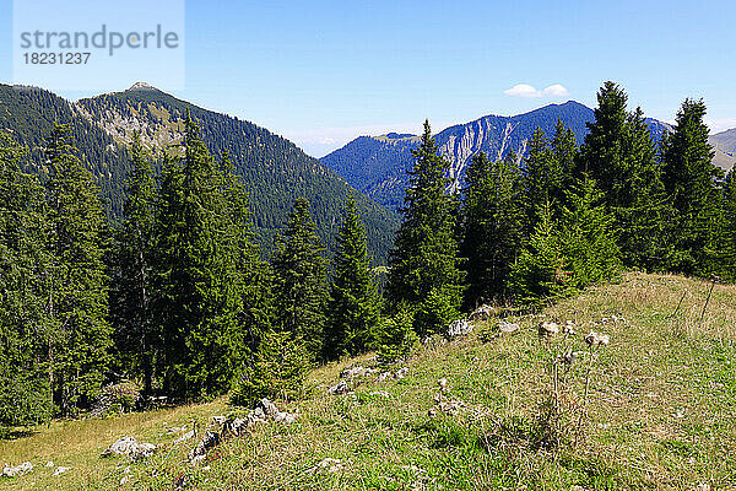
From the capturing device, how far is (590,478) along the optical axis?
17.2ft

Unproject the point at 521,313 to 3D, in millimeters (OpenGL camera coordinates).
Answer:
(6166, -2727, -15344)

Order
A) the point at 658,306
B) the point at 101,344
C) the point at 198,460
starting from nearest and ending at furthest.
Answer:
the point at 198,460
the point at 658,306
the point at 101,344

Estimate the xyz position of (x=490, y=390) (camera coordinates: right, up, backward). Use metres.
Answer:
(2.73, -3.25, -8.56)

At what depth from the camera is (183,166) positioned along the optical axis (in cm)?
2383

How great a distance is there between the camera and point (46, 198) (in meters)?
21.1

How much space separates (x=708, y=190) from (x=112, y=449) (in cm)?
3939

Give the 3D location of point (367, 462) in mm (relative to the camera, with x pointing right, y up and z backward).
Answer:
(-10, -3400, -6016)

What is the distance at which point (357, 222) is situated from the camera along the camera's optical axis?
2914cm

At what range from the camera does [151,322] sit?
26156mm

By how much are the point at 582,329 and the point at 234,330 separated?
18545 mm

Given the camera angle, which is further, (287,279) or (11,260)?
(287,279)

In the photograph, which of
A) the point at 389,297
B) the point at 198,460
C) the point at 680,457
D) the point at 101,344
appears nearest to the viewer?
the point at 680,457

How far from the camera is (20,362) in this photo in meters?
18.1

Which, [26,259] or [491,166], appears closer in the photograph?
[26,259]

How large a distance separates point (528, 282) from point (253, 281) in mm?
19372

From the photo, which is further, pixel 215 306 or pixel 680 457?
pixel 215 306

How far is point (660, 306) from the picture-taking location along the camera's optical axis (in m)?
13.7

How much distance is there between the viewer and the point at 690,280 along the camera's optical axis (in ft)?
68.1

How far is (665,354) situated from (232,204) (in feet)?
79.5

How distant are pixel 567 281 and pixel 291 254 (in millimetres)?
19690

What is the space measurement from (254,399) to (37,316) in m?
14.0

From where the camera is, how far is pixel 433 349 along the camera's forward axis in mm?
14305
